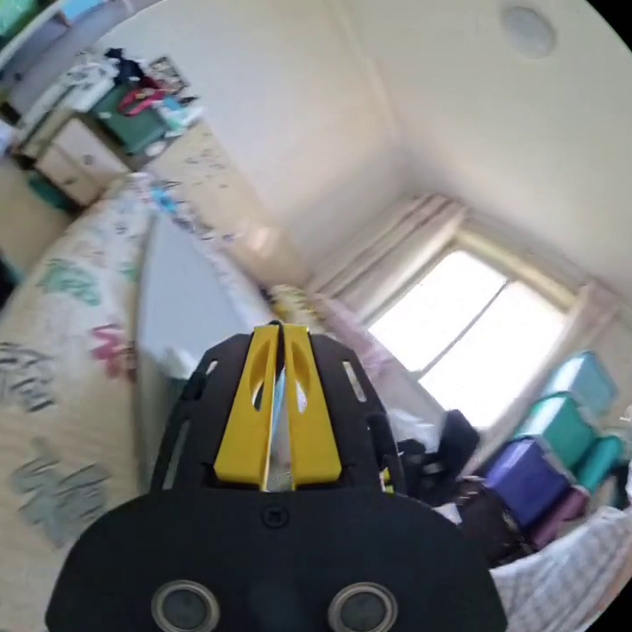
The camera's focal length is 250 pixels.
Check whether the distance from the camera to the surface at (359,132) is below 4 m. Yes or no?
yes
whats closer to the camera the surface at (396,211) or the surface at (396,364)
Pretty sure it's the surface at (396,364).
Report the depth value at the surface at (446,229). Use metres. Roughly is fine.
Around 2.4 m.
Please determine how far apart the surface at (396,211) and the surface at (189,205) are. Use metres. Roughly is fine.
Best guess: 2.3 m.
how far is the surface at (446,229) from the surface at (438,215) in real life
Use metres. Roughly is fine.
I'd say 0.2 m.
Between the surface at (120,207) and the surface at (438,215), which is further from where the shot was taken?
The surface at (438,215) is further away.
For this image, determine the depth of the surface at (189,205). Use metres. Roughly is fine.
About 1.4 m from the camera.
